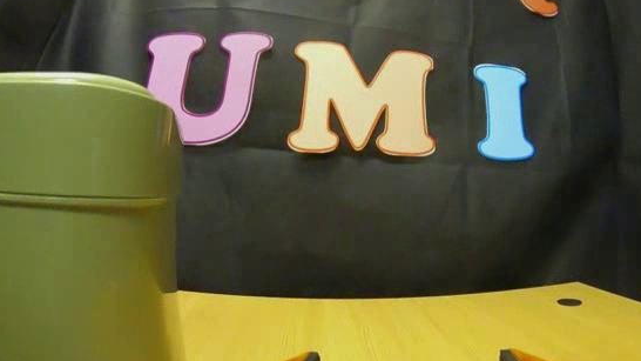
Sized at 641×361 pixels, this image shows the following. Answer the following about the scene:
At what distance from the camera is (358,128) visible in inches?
30.59

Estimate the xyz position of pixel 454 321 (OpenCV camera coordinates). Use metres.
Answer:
(0.215, 0.271, 0.550)

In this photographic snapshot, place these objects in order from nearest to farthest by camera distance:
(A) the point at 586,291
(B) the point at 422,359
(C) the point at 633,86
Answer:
(B) the point at 422,359, (A) the point at 586,291, (C) the point at 633,86

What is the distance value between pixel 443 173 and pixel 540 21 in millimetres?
612

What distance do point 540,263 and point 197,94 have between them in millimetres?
921

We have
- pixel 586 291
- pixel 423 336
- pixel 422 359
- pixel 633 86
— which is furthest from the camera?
pixel 633 86

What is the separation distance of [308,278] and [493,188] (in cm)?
47.7

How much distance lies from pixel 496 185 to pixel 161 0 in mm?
948

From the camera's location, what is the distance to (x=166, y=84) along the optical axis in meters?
0.733

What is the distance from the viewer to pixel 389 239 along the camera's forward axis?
766 mm

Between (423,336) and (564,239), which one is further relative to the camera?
(564,239)

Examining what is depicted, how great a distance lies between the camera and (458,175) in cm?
78.4

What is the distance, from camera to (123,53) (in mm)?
722

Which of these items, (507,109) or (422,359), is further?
(507,109)

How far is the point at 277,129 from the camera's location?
0.759 meters

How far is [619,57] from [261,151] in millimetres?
1071

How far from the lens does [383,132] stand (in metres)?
0.782

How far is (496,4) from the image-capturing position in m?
0.826

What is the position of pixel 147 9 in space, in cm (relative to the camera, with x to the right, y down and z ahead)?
(-44.1, -44.7, 72.8)

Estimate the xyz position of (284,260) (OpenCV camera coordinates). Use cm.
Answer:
(-7.9, 18.5, 75.1)

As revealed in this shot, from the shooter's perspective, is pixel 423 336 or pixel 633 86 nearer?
pixel 423 336

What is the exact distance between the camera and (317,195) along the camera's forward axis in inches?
29.94

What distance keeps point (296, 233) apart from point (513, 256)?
513 millimetres
